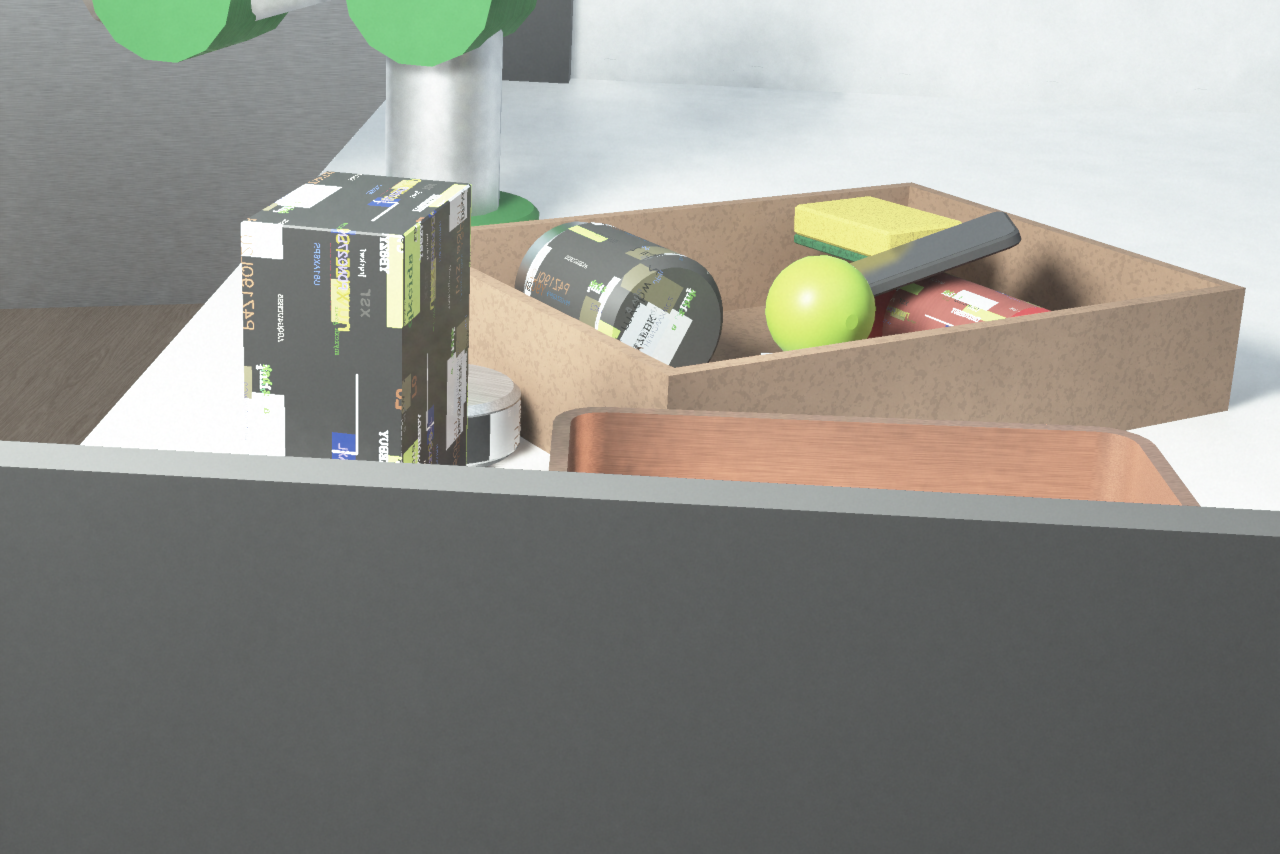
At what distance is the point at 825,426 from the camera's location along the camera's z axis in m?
0.940

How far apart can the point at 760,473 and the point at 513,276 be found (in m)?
0.353

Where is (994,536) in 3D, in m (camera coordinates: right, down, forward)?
(0.096, 0.030, 0.555)

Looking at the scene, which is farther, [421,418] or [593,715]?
[421,418]

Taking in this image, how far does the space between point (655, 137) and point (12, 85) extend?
278.9 centimetres

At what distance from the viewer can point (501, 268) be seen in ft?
4.095

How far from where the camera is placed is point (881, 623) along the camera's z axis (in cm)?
56.4

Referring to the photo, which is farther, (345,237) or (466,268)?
(466,268)

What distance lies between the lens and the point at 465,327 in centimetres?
87.7

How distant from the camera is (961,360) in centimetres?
107.6

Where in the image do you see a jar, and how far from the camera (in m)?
(627, 290), 1.128 m

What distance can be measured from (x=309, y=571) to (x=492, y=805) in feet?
0.286

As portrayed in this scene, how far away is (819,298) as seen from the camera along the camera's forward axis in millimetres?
1108

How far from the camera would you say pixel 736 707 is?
1.884ft

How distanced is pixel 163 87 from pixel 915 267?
11.458ft

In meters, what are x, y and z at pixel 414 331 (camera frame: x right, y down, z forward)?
(-0.088, -0.037, 0.799)

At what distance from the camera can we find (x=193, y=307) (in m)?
4.550
